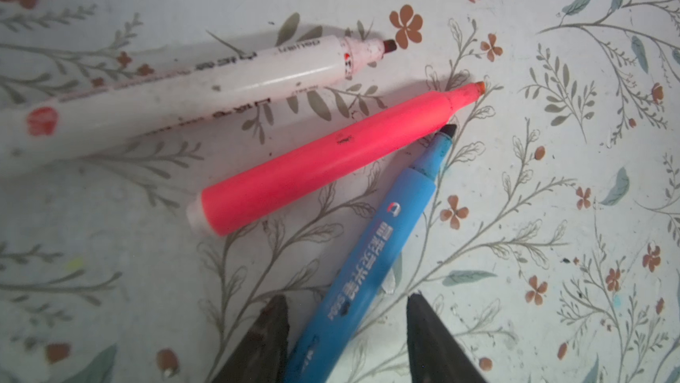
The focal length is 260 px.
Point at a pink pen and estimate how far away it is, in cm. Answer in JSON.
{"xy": [258, 191], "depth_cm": 8.4}
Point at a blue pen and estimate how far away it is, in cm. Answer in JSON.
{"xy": [342, 309], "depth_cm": 9.2}
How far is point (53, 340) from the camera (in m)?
0.079
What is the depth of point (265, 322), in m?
0.077
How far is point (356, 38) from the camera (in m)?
0.108
